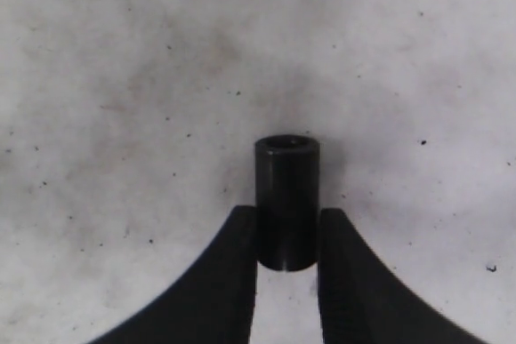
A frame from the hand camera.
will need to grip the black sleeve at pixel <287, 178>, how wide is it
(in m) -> ~0.017 m
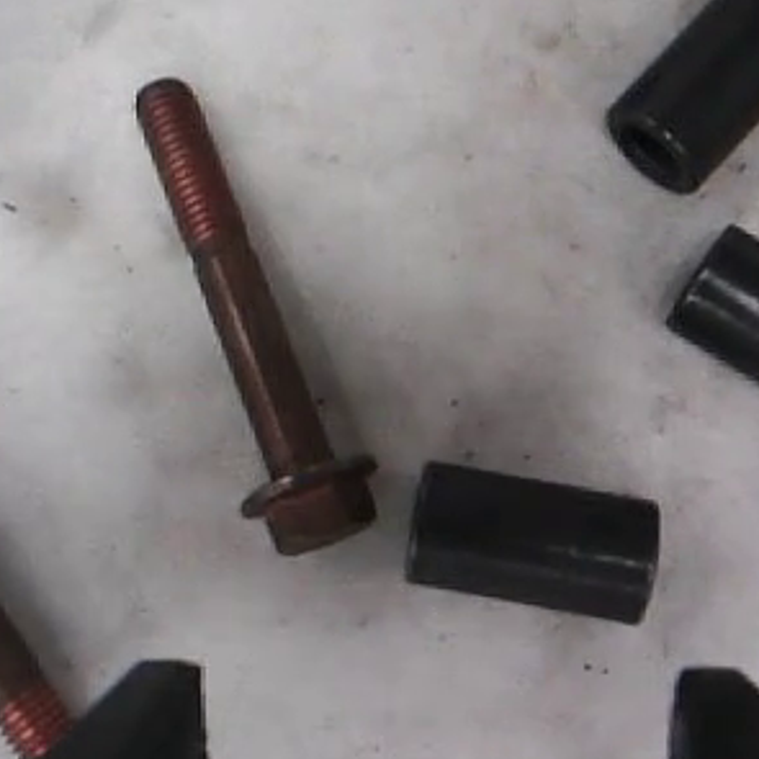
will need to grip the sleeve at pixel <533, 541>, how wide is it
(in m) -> ~0.017 m
